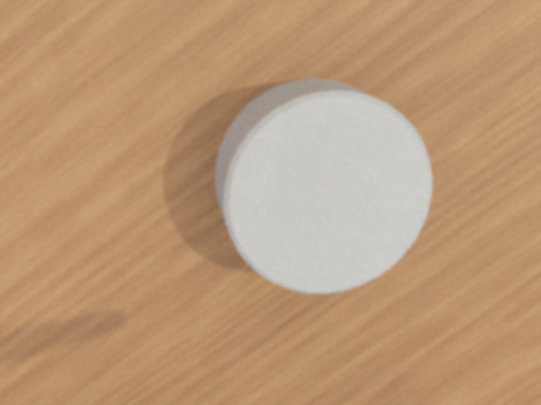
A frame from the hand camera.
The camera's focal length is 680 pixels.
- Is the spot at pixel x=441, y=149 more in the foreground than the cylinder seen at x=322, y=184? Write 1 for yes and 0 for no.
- 0
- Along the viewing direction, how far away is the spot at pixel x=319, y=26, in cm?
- 20.1 cm
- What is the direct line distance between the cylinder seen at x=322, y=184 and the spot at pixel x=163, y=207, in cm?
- 5.2 cm
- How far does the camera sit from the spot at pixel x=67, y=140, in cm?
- 19.8 cm
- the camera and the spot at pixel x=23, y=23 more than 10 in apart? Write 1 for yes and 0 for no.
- 0
